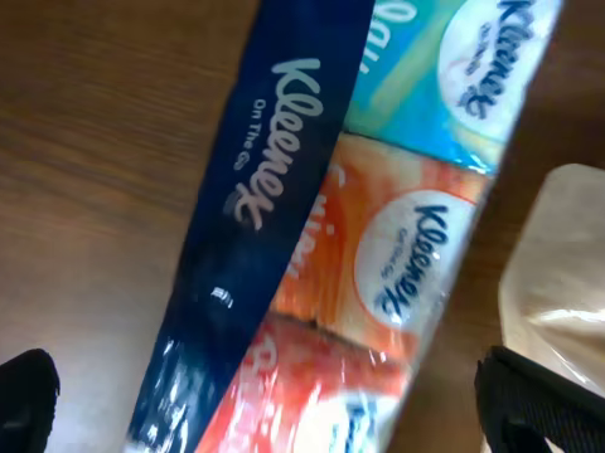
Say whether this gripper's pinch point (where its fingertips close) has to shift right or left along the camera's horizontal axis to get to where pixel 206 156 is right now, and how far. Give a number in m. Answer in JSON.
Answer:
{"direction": "left", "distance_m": 0.033}

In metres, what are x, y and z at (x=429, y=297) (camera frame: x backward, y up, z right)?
(-0.106, -0.018, 0.032)

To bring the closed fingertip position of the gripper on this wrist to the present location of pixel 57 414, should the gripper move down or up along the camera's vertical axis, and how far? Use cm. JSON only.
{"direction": "down", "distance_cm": 5.2}

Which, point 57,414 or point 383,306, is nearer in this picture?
point 383,306

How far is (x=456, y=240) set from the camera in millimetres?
105

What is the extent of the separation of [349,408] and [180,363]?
1.87 inches

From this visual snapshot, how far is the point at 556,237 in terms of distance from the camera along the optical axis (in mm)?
121

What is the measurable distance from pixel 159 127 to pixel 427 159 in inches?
4.45

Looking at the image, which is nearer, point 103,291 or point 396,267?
point 396,267

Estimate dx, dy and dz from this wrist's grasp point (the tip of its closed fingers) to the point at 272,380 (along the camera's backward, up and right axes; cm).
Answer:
(-1.4, -0.7, -0.2)

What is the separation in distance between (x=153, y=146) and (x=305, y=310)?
10.3cm

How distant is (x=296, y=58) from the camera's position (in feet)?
0.34

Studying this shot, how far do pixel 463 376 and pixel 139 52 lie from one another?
0.606 ft

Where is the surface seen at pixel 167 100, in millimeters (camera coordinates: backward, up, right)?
(-165, 52, -56)

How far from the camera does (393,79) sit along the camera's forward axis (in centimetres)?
10.1

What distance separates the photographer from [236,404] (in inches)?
4.33

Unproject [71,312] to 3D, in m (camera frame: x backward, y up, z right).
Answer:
(-0.175, -0.038, -0.102)

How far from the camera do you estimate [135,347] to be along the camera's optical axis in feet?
0.57

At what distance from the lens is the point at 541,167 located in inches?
6.12

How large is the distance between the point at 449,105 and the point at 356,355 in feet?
0.22

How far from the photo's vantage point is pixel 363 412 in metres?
0.11

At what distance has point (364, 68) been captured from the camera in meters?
0.10

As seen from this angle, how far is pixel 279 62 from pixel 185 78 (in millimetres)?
75

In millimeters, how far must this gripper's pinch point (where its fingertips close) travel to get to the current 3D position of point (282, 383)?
16

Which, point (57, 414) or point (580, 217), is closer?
point (580, 217)
